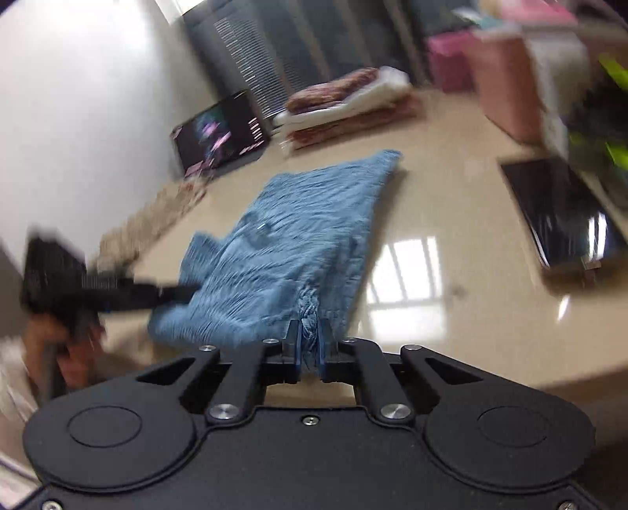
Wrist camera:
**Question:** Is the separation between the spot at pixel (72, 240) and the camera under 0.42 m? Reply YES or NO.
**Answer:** NO

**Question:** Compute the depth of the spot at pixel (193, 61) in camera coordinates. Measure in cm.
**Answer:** approx. 81.3 cm

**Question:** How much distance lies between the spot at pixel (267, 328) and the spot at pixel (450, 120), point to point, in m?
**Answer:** approx. 0.445 m

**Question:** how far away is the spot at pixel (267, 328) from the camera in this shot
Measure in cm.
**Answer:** approx. 15.7 cm

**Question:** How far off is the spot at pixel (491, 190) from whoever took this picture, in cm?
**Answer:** approx. 22.8 cm

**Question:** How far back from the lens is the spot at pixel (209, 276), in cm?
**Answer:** approx. 27.9 cm

